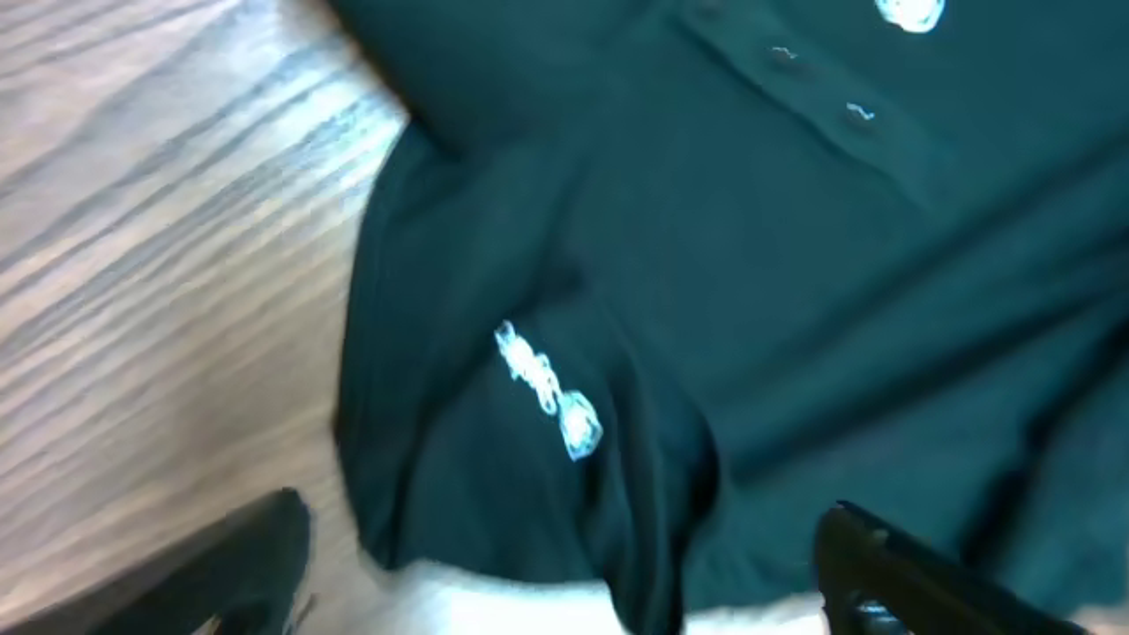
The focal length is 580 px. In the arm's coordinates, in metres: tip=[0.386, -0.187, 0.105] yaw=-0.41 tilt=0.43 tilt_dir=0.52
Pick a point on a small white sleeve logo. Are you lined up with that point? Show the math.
Small white sleeve logo: at (549, 392)
Where the gripper would land: (483, 383)
Offset right in the image ~ 0.022 m
Offset up in the image ~ -0.003 m
Image right, in the arm's axes = (cos(yaw), sin(yaw)) = (cos(-0.41), sin(-0.41)) = (0.917, -0.399)
Image up, in the arm's axes = (-sin(yaw), cos(yaw)) = (0.399, 0.917)
Move = offset right * image right + offset up * image up = 0.022 * (0.917, -0.399) + (-0.003) * (0.399, 0.917) = (0.019, -0.012) m
Target = tip + move = (0.386, -0.187) + (0.019, -0.012) = (0.405, -0.199) m
Distance to move = sqrt(0.019**2 + (-0.012)**2) = 0.022 m
Lined up (within 0.02 m)? 0.022 >= 0.02, so no
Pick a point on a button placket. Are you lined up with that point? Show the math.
Button placket: at (821, 89)
Where the gripper would land: (483, 383)
Offset right in the image ~ 0.134 m
Offset up in the image ~ 0.110 m
Image right, in the arm's axes = (cos(yaw), sin(yaw)) = (cos(-0.41), sin(-0.41)) = (0.917, -0.399)
Image up, in the arm's axes = (-sin(yaw), cos(yaw)) = (0.399, 0.917)
Move = offset right * image right + offset up * image up = 0.134 * (0.917, -0.399) + 0.110 * (0.399, 0.917) = (0.167, 0.047) m
Target = tip + move = (0.386, -0.187) + (0.167, 0.047) = (0.553, -0.140) m
Distance to move = sqrt(0.167**2 + 0.047**2) = 0.173 m
Lined up (within 0.02 m)? 0.173 >= 0.02, so no
